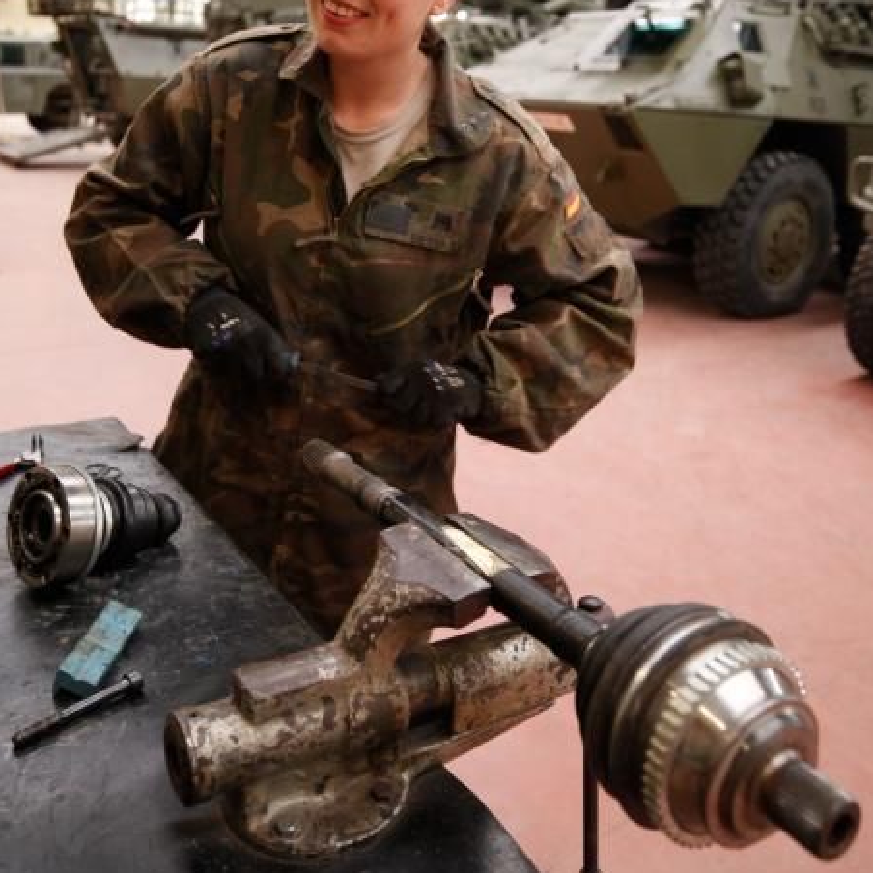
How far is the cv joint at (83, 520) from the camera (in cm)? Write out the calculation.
Opposite edges: (5, 525), (180, 525)
True size ~ 20.9 cm
Size in the image = 180 - 5 = 175 px
Focal length ~ 1140 px
Depth = focal length * true size / size in the image = 1140 * 20.9 / 175 = 136.1 cm
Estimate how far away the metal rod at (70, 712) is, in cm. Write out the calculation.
Opposite edges: (11, 746), (144, 681)
True size ~ 14.6 cm
Size in the image = sqrt((144 - 11)**2 + (746 - 681)**2) = 148 px
Depth = focal length * true size / size in the image = 1140 * 14.6 / 148 = 112.5 cm
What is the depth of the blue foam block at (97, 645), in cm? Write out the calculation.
Opposite edges: (131, 607), (61, 702)
True size ~ 12.4 cm
Size in the image = sqrt((131 - 61)**2 + (702 - 607)**2) = 118 px
Depth = focal length * true size / size in the image = 1140 * 12.4 / 118 = 119.8 cm
